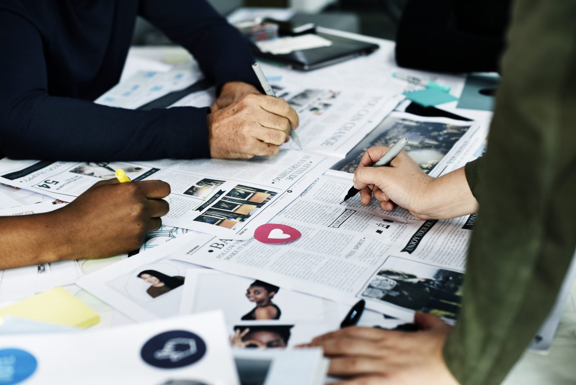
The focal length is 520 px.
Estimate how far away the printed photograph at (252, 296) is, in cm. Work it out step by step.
Edge pixels: (182, 289), (323, 318)
Actual size across the view ≈ 19.0 cm
Apparent size = √((323 - 182)² + (318 - 289)²) = 144 px
Distance = focal length · actual size / apparent size = 520 · 19.0 / 144 = 68.6 cm
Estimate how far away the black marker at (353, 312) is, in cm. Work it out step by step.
Edge pixels: (363, 299), (343, 328)
Actual size across the view ≈ 4.4 cm
Apparent size = √((363 - 343)² + (328 - 299)²) = 35 px
Distance = focal length · actual size / apparent size = 520 · 4.4 / 35 = 65.4 cm
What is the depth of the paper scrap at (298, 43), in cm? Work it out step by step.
Edge pixels: (258, 49), (327, 39)
Actual size across the view ≈ 23.3 cm
Apparent size = √((327 - 258)² + (49 - 39)²) = 70 px
Distance = focal length · actual size / apparent size = 520 · 23.3 / 70 = 173.1 cm
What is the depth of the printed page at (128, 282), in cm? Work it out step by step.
Edge pixels: (77, 285), (197, 235)
Actual size across the view ≈ 18.3 cm
Apparent size = √((197 - 77)² + (285 - 235)²) = 130 px
Distance = focal length · actual size / apparent size = 520 · 18.3 / 130 = 73.2 cm
